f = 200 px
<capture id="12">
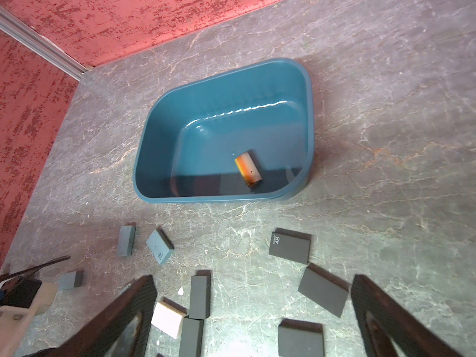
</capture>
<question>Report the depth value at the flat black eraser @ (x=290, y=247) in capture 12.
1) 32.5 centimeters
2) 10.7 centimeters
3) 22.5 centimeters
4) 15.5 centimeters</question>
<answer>3</answer>
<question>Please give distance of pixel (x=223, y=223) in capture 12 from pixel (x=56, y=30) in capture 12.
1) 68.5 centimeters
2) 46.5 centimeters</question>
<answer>1</answer>
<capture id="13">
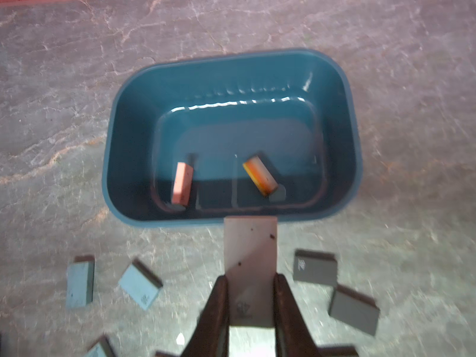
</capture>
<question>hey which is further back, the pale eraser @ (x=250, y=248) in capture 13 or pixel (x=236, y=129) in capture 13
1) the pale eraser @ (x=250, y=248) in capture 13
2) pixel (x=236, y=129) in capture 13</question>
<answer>2</answer>
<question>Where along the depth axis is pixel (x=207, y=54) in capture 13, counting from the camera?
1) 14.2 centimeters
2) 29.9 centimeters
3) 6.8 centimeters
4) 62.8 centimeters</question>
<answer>2</answer>
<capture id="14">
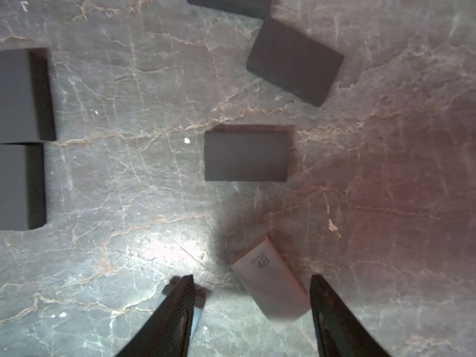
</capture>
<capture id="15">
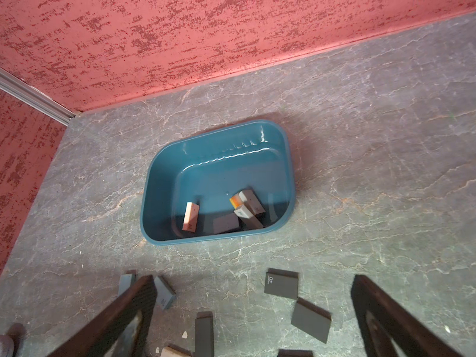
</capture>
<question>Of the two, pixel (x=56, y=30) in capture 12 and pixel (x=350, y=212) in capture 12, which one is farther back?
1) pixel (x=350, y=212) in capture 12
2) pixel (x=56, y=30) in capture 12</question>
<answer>2</answer>
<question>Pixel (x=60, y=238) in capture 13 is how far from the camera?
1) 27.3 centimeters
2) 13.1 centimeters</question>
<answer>1</answer>
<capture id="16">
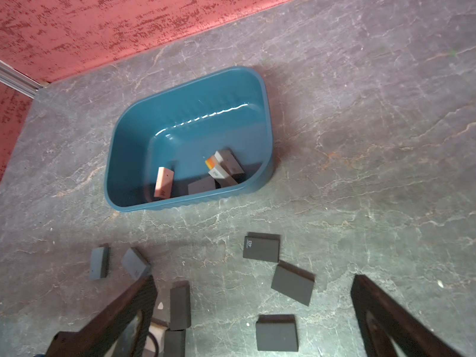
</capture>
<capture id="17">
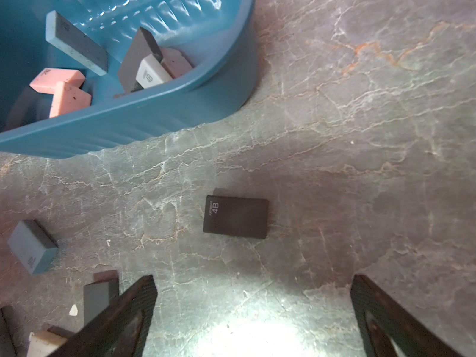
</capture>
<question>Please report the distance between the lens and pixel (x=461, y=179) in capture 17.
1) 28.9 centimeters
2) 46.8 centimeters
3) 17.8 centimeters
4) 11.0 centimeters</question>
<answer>4</answer>
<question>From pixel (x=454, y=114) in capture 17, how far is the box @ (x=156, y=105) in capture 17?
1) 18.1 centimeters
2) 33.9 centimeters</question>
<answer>1</answer>
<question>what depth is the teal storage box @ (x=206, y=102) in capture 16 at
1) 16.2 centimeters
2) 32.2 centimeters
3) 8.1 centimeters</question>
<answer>2</answer>
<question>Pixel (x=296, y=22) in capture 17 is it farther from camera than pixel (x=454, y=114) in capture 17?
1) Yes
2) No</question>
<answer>1</answer>
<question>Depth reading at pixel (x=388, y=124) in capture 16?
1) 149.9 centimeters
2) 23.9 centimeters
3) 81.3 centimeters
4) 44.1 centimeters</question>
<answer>2</answer>
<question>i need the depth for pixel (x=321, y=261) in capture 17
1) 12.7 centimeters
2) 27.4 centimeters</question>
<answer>1</answer>
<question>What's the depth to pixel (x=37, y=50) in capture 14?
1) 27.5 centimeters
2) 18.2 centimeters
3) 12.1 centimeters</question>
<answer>3</answer>
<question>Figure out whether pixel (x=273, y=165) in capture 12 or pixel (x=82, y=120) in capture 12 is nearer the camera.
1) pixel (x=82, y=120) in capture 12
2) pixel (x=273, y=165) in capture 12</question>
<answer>2</answer>
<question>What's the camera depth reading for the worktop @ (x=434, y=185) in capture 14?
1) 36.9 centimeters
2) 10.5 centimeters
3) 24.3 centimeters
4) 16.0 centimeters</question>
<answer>2</answer>
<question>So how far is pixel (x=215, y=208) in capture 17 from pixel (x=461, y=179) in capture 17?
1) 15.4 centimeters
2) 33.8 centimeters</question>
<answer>1</answer>
